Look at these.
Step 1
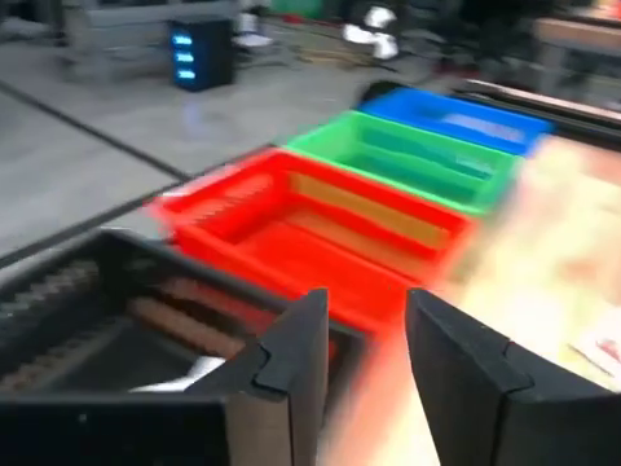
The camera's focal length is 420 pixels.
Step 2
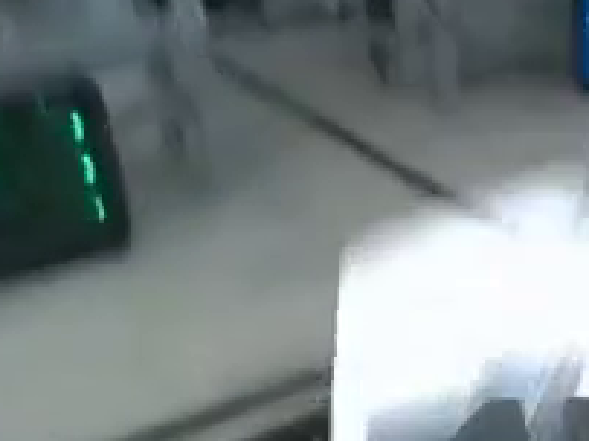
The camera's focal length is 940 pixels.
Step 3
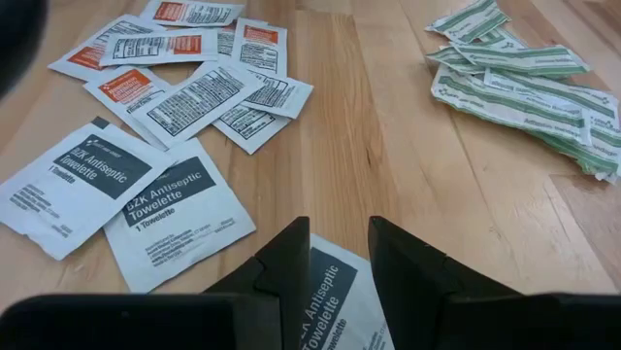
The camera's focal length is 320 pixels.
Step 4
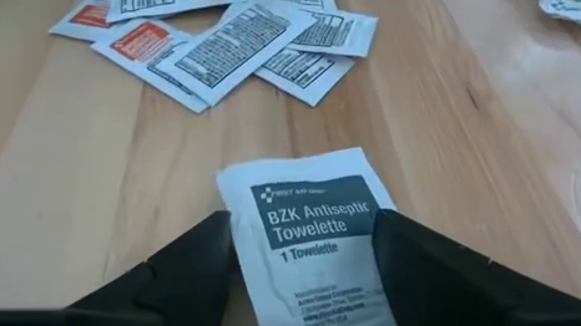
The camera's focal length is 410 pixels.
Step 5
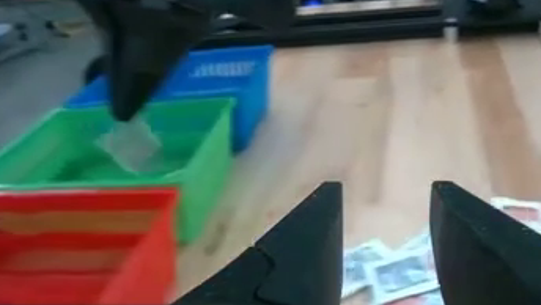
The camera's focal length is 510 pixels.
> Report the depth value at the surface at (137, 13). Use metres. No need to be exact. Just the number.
0.3
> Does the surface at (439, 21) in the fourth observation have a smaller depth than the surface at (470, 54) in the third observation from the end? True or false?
true
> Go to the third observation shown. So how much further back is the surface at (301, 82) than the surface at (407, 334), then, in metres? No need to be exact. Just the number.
0.1
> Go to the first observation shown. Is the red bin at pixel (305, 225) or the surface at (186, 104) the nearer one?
red bin at pixel (305, 225)
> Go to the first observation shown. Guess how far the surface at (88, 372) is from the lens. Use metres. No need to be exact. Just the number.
0.2
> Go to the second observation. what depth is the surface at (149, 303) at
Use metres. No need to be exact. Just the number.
2.5
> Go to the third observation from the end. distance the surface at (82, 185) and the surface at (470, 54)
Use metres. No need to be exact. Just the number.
0.2
